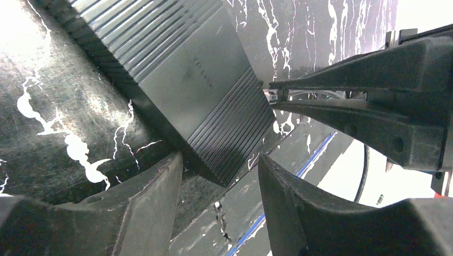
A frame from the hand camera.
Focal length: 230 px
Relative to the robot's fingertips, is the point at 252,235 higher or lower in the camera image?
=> lower
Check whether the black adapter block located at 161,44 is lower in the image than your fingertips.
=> no
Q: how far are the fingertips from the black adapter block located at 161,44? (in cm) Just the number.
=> 8
